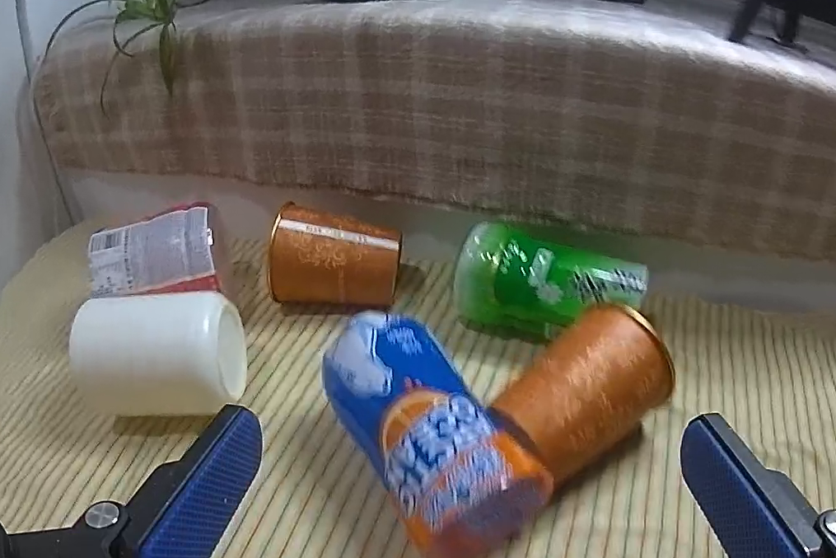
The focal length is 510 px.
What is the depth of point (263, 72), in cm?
32.6
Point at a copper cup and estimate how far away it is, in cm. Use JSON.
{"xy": [587, 391], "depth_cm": 22.6}
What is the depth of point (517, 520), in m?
0.20
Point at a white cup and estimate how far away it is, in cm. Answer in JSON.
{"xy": [158, 355], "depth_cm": 22.9}
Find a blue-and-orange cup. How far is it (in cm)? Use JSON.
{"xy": [435, 444], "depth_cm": 19.5}
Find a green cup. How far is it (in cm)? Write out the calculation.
Pixel: (540, 279)
Opposite edges: (534, 334), (561, 244)
Apparent size = √((561 - 534)² + (334 - 244)²) = 94 px
Real size ≈ 5.8 cm
Distance = focal length × real size / apparent size = 510 × 5.8 / 94 = 31.5 cm
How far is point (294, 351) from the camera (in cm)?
31.7
